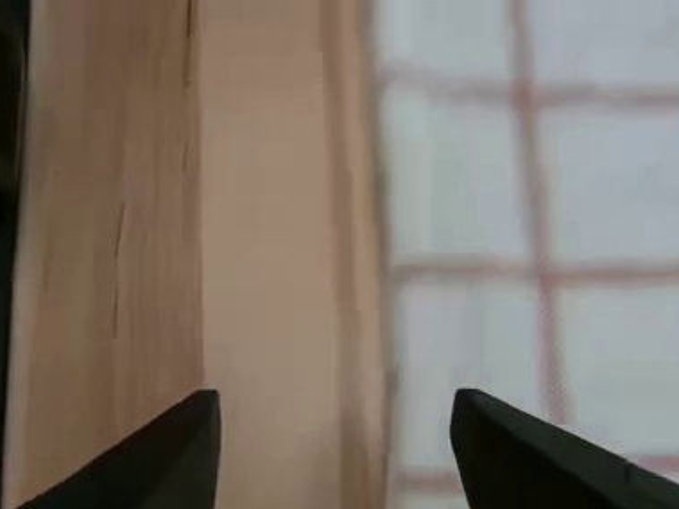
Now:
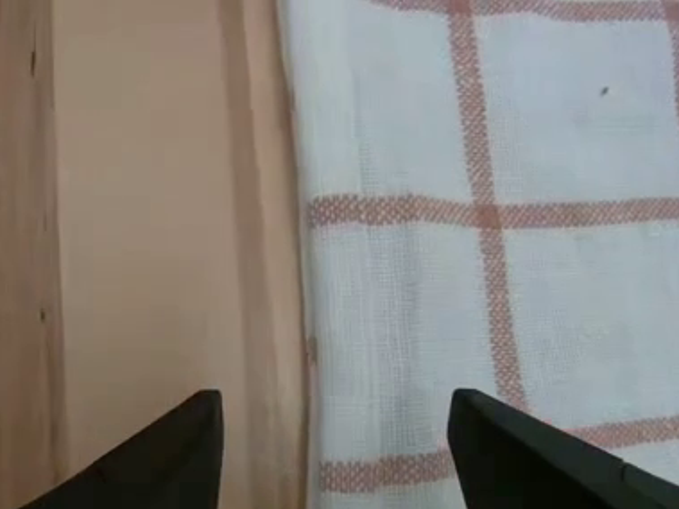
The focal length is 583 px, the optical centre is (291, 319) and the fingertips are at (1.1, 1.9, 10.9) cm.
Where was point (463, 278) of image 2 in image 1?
[521, 327]
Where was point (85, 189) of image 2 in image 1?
[222, 255]
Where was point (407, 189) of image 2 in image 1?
[476, 253]
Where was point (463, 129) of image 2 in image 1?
[524, 204]
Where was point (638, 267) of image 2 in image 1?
out of view
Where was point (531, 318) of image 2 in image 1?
[580, 364]
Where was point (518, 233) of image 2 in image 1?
[571, 292]
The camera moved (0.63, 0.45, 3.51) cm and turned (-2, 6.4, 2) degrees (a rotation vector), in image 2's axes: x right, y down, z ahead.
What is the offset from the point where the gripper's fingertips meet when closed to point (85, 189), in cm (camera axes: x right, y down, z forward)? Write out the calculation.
In image 1: (222, 255)
Lens distortion: small
With the camera's turn undone = (222, 255) rotated by (2, -6.4, -2) degrees = (152, 236)
Shift in x = 152 - 85 = 67 px
Pixels from centre = 152 - 291 = -139 px
Depth = (focal length * move right - pixels from centre * move ahead) / shift = (583 * 0.63 - (-139) * 3.51) / 67 = (367.29 - (-487.89)) / 67 = 855.18 / 67 = 12.8 cm
Right of the camera = (x - centre x) * depth / focal length = (85 - 291) * 12.8 / 583 = -4.5 cm
Down from the camera = (y - centre y) * depth / focal length = (189 - 319) * 12.8 / 583 = -2.9 cm
Offset = (right, down, depth) - fingertips = (-4.5, -2.9, 12.8) - (1.1, 1.9, 10.9) = (-5.6, -4.8, 1.9) cm
If I closed now, would that point be between the fingertips? no
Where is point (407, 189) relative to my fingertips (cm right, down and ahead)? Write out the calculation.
In image 1: (476, 253)
Lens distortion: small
With the camera's turn undone = (476, 253) rotated by (2, -6.4, -2) degrees = (405, 229)
Shift in y = 229 - 189 = 40 px
Pixels from centre = 229 - 319 = -90 px
Depth = (focal length * move down - pixels from centre * move ahead) / shift = (583 * 0.45 - (-90) * 3.51) / 40 = (262.35 - (-315.9)) / 40 = 578.25 / 40 = 14.5 cm
Right of the camera = (x - centre x) * depth / focal length = (407 - 291) * 14.5 / 583 = 2.9 cm
Down from the camera = (y - centre y) * depth / focal length = (189 - 319) * 14.5 / 583 = -3.2 cm
Offset = (right, down, depth) - fingertips = (2.9, -3.2, 14.5) - (1.1, 1.9, 10.9) = (1.8, -5.1, 3.6) cm
If I closed now, would that point be between the fingertips? no
